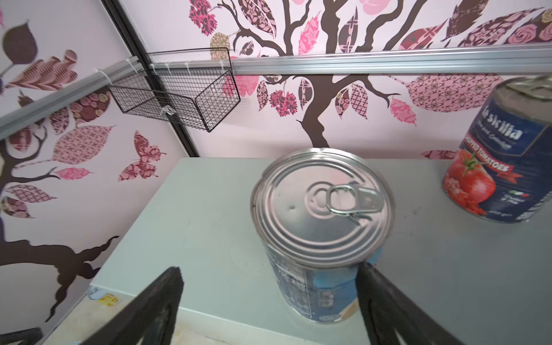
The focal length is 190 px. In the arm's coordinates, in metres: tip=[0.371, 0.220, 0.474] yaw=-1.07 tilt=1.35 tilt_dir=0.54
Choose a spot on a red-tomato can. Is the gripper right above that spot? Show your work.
Red-tomato can: at (497, 181)
Spot straight below the gripper: (289, 333)
Error right in the picture ~ 0.200 m
Error up in the picture ~ 0.080 m
Picture right, in the arm's axes = (cos(yaw), sin(yaw)) = (cos(-1.07), sin(-1.07)) = (0.480, -0.877)
Picture up, in the arm's axes = (-sin(yaw), cos(yaw)) = (0.877, 0.480)
Move = error right * picture right + error up * picture up = 0.200 * (0.480, -0.877) + 0.080 * (0.877, 0.480) = (0.166, -0.137) m
New position = tip + move = (0.371, 0.220) + (0.166, -0.137) = (0.537, 0.083) m
Length of the move = sqrt(0.166**2 + (-0.137)**2) = 0.215 m
Lined up (within 0.02 m)? 0.215 >= 0.02, so no
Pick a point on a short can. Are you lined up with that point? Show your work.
Short can: at (323, 206)
Spot straight below the gripper: (289, 333)
Error right in the picture ~ 0.036 m
Error up in the picture ~ 0.034 m
Picture right, in the arm's axes = (cos(yaw), sin(yaw)) = (cos(-1.07), sin(-1.07)) = (0.480, -0.877)
Picture up, in the arm's axes = (-sin(yaw), cos(yaw)) = (0.877, 0.480)
Move = error right * picture right + error up * picture up = 0.036 * (0.480, -0.877) + 0.034 * (0.877, 0.480) = (0.047, -0.015) m
New position = tip + move = (0.371, 0.220) + (0.047, -0.015) = (0.418, 0.205) m
Length of the move = sqrt(0.047**2 + (-0.015)**2) = 0.049 m
Lined up (within 0.02 m)? 0.049 >= 0.02, so no
